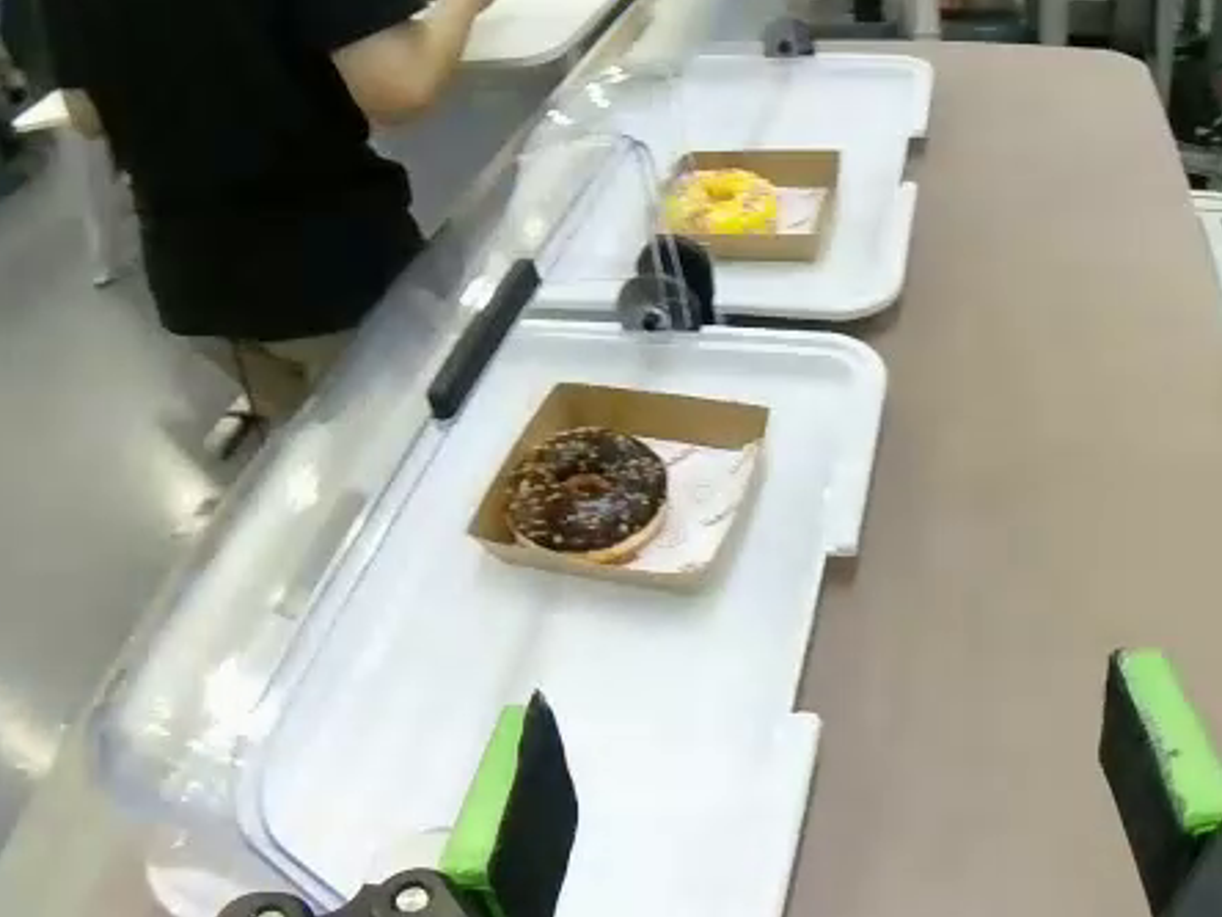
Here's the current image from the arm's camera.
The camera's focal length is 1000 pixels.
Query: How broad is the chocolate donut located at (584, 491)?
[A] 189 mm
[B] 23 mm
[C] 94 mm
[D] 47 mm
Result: [C]
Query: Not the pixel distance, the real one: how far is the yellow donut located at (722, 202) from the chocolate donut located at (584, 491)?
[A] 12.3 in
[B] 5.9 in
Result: [A]
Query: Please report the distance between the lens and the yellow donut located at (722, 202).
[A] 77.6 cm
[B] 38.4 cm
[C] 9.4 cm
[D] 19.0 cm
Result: [A]
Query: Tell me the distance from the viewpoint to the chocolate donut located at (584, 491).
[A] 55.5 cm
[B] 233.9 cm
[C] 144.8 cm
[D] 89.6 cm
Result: [A]
